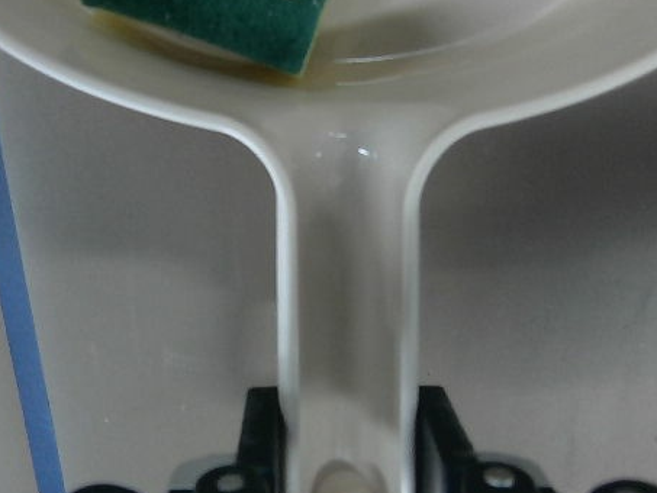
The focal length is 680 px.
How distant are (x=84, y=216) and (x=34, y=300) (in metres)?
0.035

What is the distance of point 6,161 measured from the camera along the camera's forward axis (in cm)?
20.4

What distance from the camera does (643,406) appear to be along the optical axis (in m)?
0.240

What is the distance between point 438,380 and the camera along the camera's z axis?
23.3 cm

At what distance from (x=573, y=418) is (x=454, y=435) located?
0.418 feet

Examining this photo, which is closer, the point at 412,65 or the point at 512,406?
the point at 412,65

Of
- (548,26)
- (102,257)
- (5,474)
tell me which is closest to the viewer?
(548,26)

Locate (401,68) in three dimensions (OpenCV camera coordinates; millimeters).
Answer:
(20, -50, 194)

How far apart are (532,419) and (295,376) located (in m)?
0.120

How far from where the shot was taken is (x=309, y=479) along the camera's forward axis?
16.1cm

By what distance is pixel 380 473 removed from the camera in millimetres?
160

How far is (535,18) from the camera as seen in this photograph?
0.194 meters

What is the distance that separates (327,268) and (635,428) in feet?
0.481

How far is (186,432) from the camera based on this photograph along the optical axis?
235 mm

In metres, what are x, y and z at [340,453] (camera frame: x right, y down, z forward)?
(0.003, 0.051, 0.165)

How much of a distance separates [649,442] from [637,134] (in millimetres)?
111

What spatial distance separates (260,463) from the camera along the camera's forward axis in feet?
0.396

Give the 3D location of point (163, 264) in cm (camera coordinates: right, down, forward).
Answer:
(-5.3, 0.6, 21.6)

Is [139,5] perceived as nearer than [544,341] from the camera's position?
Yes

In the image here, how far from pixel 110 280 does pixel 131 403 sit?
0.149 ft

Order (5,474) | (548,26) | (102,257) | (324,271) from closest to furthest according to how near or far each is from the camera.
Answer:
1. (324,271)
2. (548,26)
3. (102,257)
4. (5,474)

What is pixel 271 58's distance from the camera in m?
0.177
